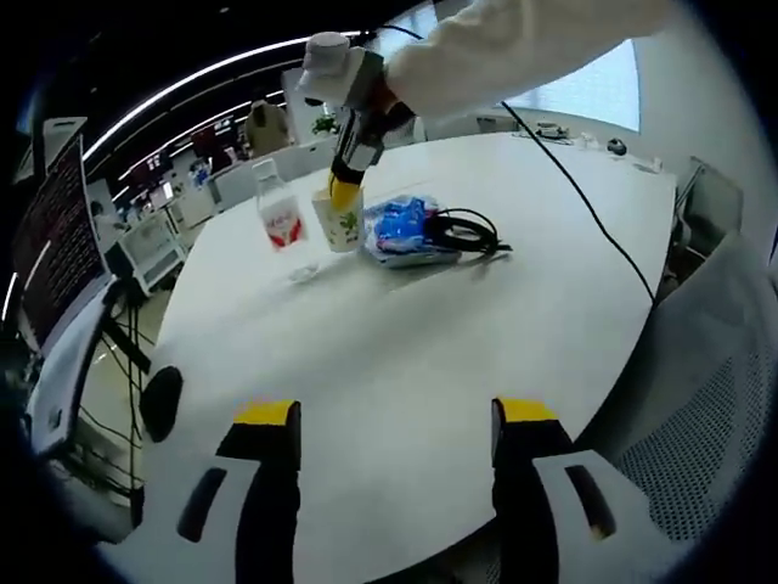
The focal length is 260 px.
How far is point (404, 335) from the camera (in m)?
0.253
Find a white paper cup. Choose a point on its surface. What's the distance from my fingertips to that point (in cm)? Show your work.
Where the fingertips would meet: at (390, 388), depth ≈ 12.4 cm
White paper cup: at (342, 225), depth ≈ 31.4 cm
Forward = object depth − fingertip depth = 31.4 − 12.4 = 19.0 cm
Right of the fingertips ≈ -6.5 cm
Down from the fingertips ≈ -13.1 cm
Straight-line distance = √(forward² + right² + down²) = √(19.0² + (-6.5)² + (-13.1)²) = 24.0 cm
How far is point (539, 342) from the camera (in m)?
0.215
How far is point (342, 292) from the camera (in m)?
0.322
